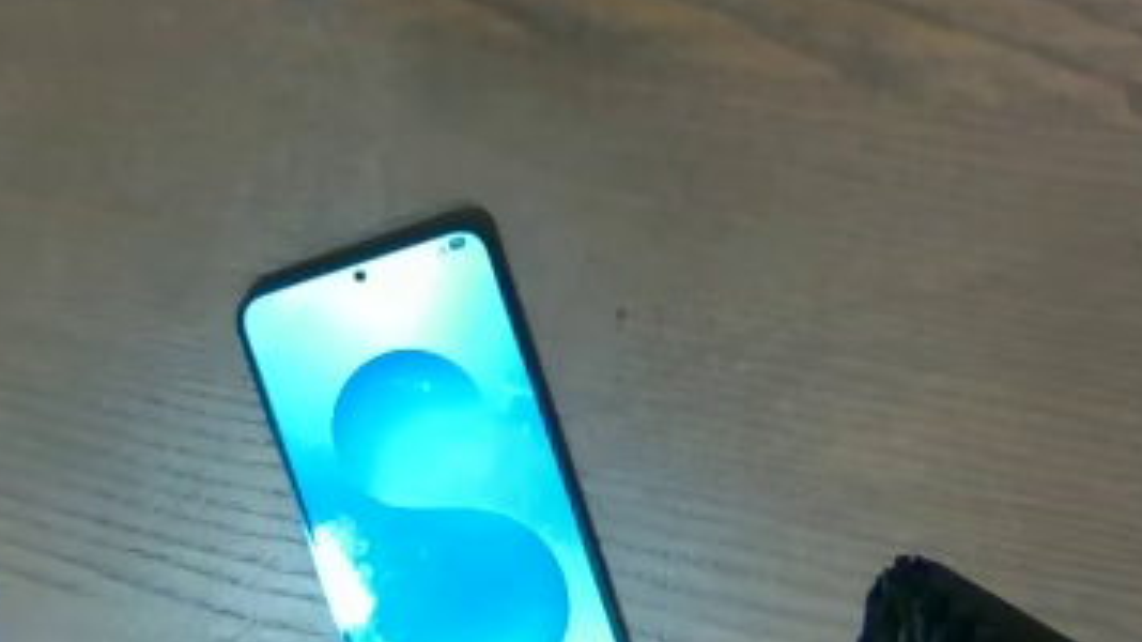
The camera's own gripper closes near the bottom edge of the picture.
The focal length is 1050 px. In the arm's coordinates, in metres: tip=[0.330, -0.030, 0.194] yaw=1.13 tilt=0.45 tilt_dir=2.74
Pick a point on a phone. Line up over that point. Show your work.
Phone: pixel (399, 380)
Where the gripper would land: (430, 366)
Gap right in the image ≈ -0.008 m
Gap up in the image ≈ -0.004 m
Image right, in the arm's axes = (cos(yaw), sin(yaw)) = (cos(1.13), sin(1.13)) = (0.427, 0.904)
Image up, in the arm's axes = (-sin(yaw), cos(yaw)) = (-0.904, 0.427)
Move = gap right × image right + gap up × image up = -0.008 × (0.427, 0.904) + (-0.004) × (-0.904, 0.427) = (0.000, -0.009) m
Target = tip + move = (0.330, -0.030) + (0.000, -0.009) = (0.330, -0.039) m
Distance to move = √(0.000² + (-0.009)²) = 0.009 m
Lined up already (within 0.02 m)? 0.009 < 0.02, so yes
